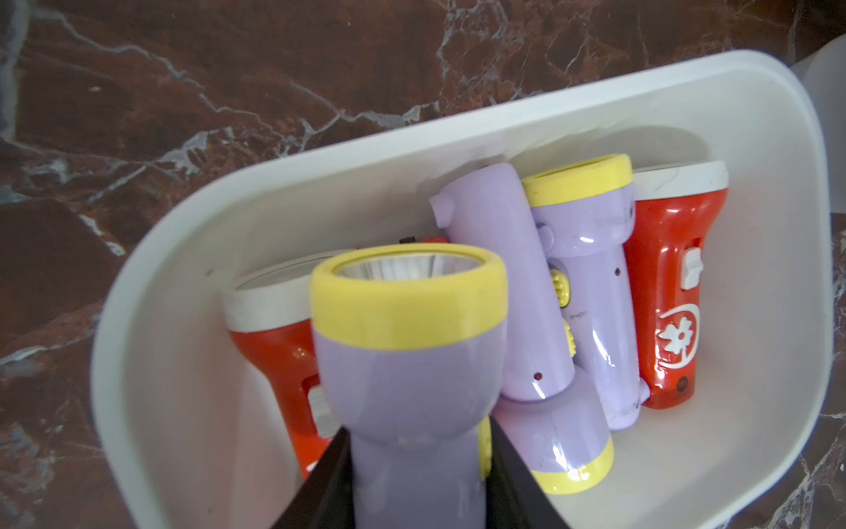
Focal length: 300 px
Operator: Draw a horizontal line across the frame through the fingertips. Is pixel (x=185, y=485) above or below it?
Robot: Below.
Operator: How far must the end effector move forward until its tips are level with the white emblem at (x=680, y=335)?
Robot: ~5.1 centimeters.
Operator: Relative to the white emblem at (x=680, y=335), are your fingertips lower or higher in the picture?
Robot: Lower.
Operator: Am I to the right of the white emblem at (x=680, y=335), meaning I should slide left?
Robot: No.
